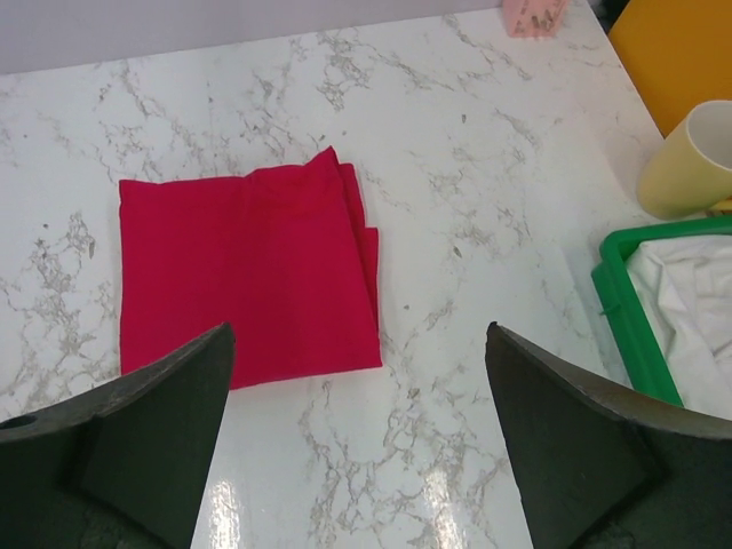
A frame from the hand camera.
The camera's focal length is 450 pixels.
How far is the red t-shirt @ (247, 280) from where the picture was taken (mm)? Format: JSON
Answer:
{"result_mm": 412}
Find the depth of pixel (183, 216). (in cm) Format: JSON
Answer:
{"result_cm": 42.4}
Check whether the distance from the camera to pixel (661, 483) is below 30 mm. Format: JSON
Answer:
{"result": false}
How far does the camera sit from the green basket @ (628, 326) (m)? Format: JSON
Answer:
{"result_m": 0.384}
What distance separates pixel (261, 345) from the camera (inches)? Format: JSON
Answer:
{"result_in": 15.6}
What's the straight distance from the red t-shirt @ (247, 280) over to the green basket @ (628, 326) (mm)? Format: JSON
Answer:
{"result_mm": 340}
